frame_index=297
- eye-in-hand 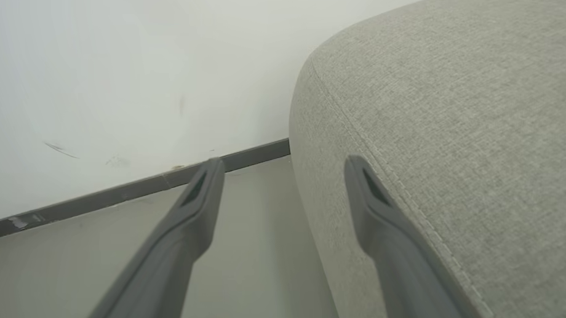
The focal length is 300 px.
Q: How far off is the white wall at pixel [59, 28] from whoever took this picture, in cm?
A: 45.6 cm.
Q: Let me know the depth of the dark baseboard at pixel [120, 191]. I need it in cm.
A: 68.3 cm.
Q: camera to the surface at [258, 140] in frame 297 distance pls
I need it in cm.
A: 68.6 cm.
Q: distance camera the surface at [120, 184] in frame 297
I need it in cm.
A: 67.9 cm.
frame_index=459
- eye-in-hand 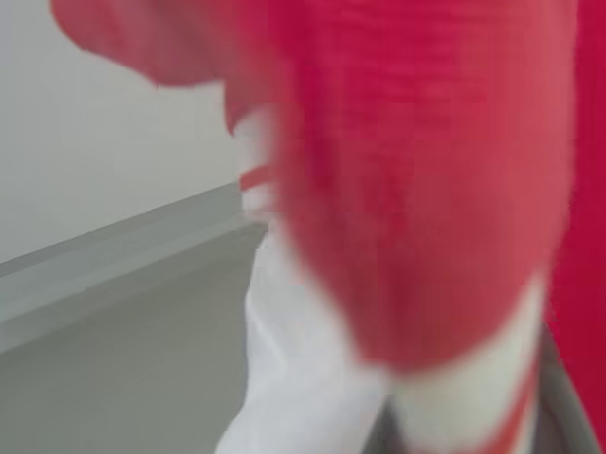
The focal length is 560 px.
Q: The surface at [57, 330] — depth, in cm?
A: 76.4 cm.
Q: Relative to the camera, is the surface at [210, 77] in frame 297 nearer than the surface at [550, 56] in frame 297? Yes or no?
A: No.
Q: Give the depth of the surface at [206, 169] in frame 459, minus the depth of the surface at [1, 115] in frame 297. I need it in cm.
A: 34.3 cm.
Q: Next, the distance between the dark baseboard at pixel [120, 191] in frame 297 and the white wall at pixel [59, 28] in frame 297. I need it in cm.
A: 36.2 cm.
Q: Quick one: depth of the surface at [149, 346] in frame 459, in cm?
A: 73.4 cm.
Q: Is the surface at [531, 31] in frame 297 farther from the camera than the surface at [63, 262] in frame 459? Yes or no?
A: No.
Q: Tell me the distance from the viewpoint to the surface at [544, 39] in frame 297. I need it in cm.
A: 18.5 cm.
